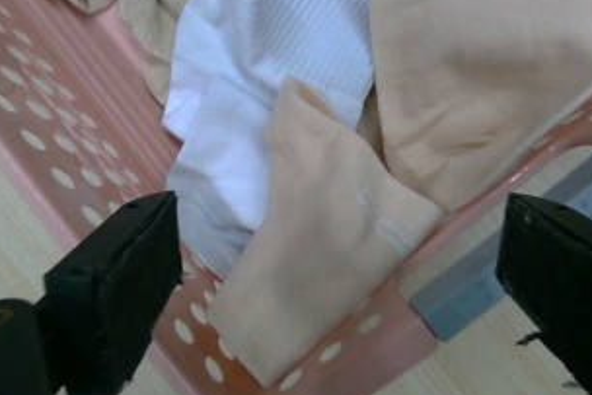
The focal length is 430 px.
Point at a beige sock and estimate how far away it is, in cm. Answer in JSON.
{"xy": [318, 269], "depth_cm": 14.9}
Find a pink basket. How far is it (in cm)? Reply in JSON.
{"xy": [36, 141], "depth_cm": 13.2}
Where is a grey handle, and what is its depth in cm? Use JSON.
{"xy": [458, 292], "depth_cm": 11.4}
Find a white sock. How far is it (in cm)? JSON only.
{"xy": [279, 63], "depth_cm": 17.2}
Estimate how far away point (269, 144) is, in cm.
17.2
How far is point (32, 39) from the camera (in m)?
0.184
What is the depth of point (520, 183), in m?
0.147
